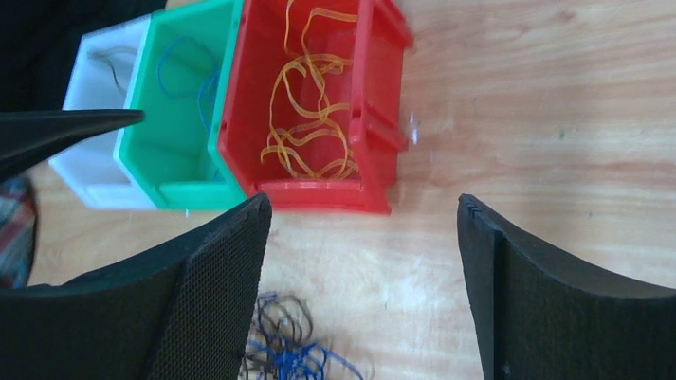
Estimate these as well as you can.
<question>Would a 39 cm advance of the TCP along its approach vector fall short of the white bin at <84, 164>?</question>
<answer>nope</answer>
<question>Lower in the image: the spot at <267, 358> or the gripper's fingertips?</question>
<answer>The spot at <267, 358> is lower in the image.</answer>
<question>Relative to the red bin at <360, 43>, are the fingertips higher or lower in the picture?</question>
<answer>The fingertips are lower in the picture.</answer>
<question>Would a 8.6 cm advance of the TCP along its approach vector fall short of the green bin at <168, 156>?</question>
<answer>yep</answer>
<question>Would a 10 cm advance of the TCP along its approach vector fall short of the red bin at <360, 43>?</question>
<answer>yep</answer>
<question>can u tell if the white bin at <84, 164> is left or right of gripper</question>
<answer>The answer is left.</answer>
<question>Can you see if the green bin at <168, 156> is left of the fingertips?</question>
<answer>yep</answer>
